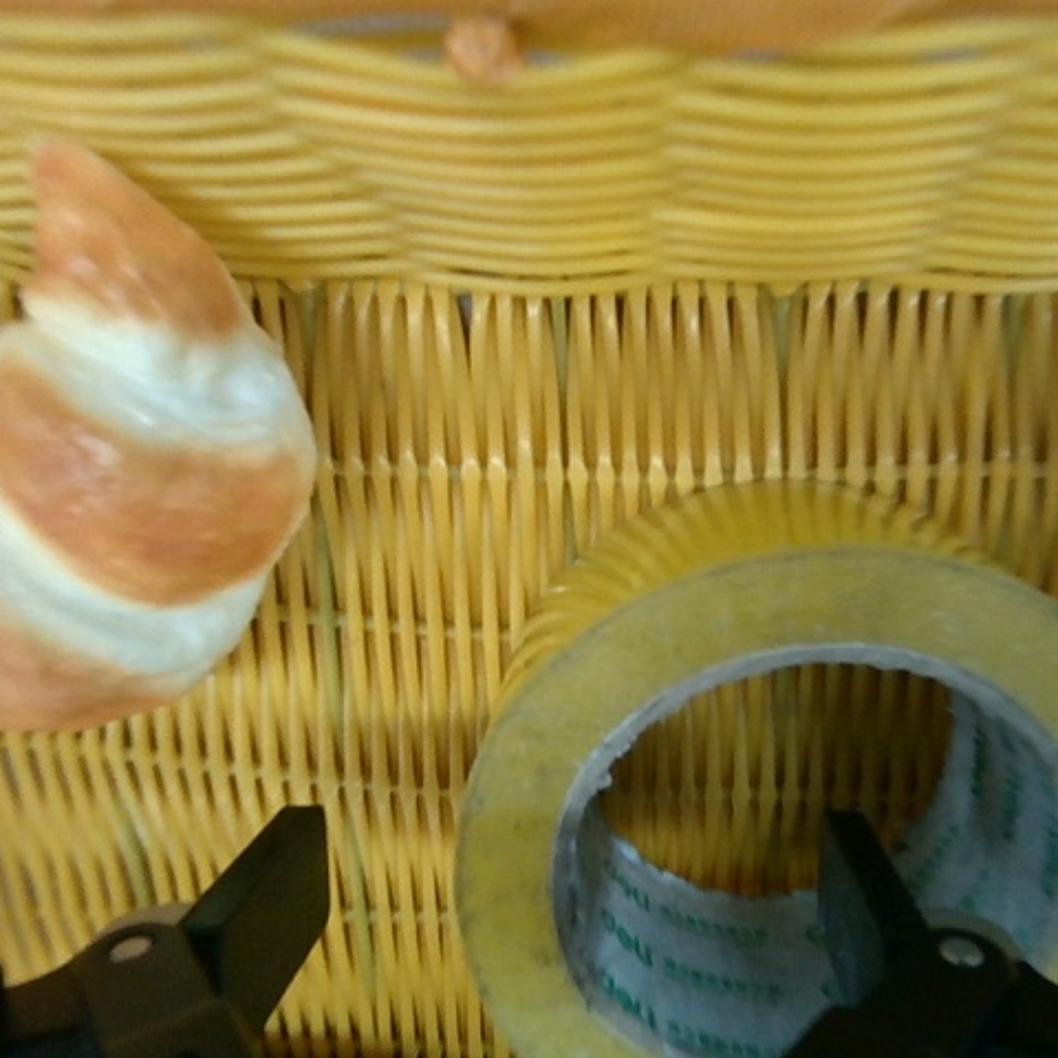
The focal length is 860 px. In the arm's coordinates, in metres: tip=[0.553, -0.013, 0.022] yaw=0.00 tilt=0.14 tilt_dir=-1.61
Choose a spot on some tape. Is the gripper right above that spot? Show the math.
Tape: at (1052, 832)
Where the gripper would land: (572, 861)
Gap right in the image ≈ 0.080 m
Gap up in the image ≈ 0.019 m
Image right, in the arm's axes = (cos(yaw), sin(yaw)) = (cos(0.00), sin(0.00)) = (1.000, 0.000)
Image up, in the arm's axes = (-sin(yaw), cos(yaw)) = (0.000, 1.000)
Move = gap right × image right + gap up × image up = 0.080 × (1.000, 0.000) + 0.019 × (0.000, 1.000) = (0.080, 0.019) m
New position = tip + move = (0.553, -0.013) + (0.080, 0.019) = (0.633, 0.006) m
Distance to move = √(0.080² + 0.019²) = 0.082 m
Lined up (within 0.02 m)? 0.082 ≥ 0.02, so no
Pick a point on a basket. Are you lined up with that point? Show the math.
Basket: at (955, 265)
Where the gripper would land: (572, 861)
Gap right in the image ≈ 0.069 m
Gap up in the image ≈ 0.109 m
Image right, in the arm's axes = (cos(yaw), sin(yaw)) = (cos(0.00), sin(0.00)) = (1.000, 0.000)
Image up, in the arm's axes = (-sin(yaw), cos(yaw)) = (0.000, 1.000)
Move = gap right × image right + gap up × image up = 0.069 × (1.000, 0.000) + 0.109 × (0.000, 1.000) = (0.069, 0.109) m
New position = tip + move = (0.553, -0.013) + (0.069, 0.109) = (0.622, 0.096) m
Distance to move = √(0.069² + 0.109²) = 0.129 m
Lined up (within 0.02 m)? 0.129 ≥ 0.02, so no
